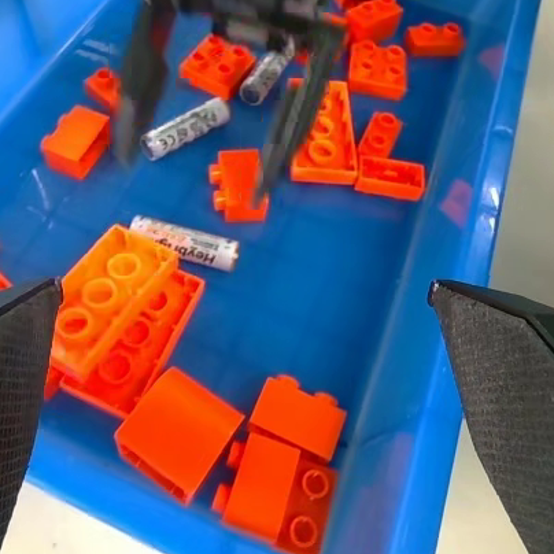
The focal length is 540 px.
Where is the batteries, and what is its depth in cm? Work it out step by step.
Position in the image: (184, 240)
Opposite edges: (131, 229), (238, 258)
Apparent size = √((238 − 131)² + (258 − 229)²) = 111 px
Physical size ≈ 4.7 cm
Depth = focal length × physical size / apparent size = 540 × 4.7 / 111 = 22.9 cm
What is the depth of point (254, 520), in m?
0.170
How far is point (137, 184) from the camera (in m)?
0.251
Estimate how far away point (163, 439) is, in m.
0.170
